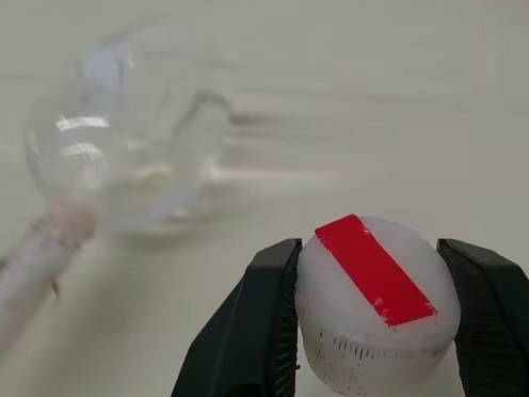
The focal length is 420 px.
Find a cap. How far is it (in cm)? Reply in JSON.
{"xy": [375, 303], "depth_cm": 7.5}
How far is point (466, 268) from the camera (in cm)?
8.0
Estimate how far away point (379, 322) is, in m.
0.073
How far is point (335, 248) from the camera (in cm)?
8.7
